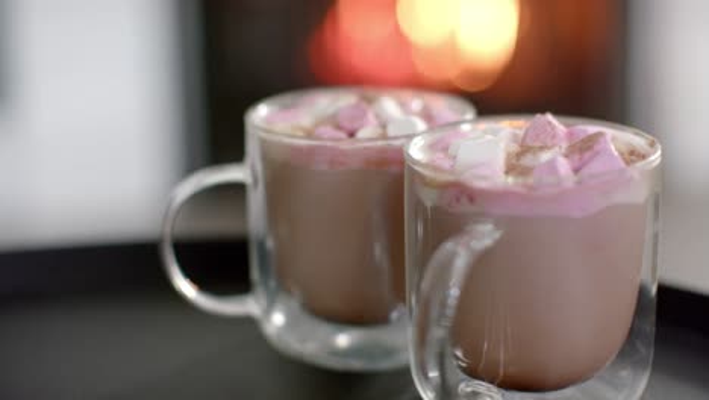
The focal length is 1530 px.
est. length of the marshmallow pile at <537, 152> - 0.070 m
the double-walled glass mug at <324, 221>_width - 0.086 m
the creamy brown drink at <541, 244> est. width - 0.075 m
